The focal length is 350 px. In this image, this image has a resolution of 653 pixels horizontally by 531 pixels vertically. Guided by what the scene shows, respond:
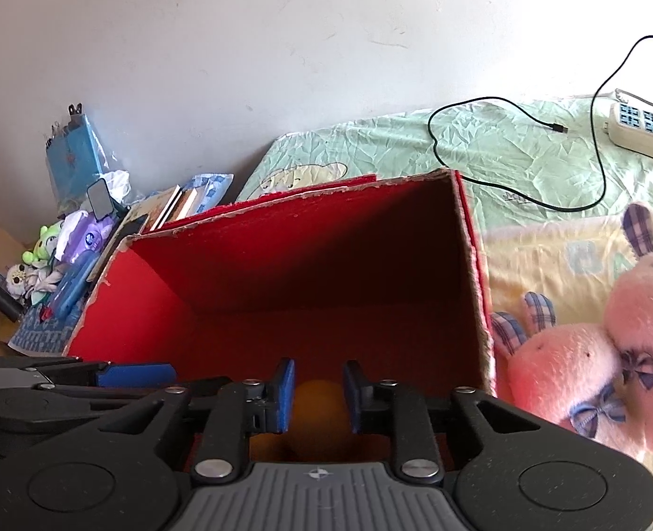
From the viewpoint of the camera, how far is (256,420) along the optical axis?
0.277ft

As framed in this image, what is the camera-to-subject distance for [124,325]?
282mm

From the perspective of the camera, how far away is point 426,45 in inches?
18.18

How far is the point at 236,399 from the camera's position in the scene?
7.9 cm

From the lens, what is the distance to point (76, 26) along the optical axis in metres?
0.476

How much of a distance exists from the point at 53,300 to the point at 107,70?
1.645 feet

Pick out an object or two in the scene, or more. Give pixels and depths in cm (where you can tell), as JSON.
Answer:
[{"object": "white power strip", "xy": [638, 129]}, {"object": "pale green cartoon-print sheet", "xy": [531, 139], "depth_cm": 40.4}, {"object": "black cable", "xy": [559, 128]}]

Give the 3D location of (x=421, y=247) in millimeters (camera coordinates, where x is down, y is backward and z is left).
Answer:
(-14, -254, -70)

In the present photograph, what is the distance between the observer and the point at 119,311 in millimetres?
279

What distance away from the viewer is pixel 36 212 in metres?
1.002

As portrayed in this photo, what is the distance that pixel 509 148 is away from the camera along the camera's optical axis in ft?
1.328

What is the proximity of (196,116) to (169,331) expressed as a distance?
1.620 feet

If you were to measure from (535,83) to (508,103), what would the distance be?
67 millimetres

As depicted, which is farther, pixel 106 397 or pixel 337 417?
pixel 337 417

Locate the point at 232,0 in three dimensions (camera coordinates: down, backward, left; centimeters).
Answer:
(-44.4, -44.9, 15.2)

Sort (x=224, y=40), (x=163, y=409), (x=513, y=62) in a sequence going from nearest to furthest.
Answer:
1. (x=163, y=409)
2. (x=513, y=62)
3. (x=224, y=40)

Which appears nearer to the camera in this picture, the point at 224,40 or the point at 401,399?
the point at 401,399

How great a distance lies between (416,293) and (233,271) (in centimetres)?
16.2
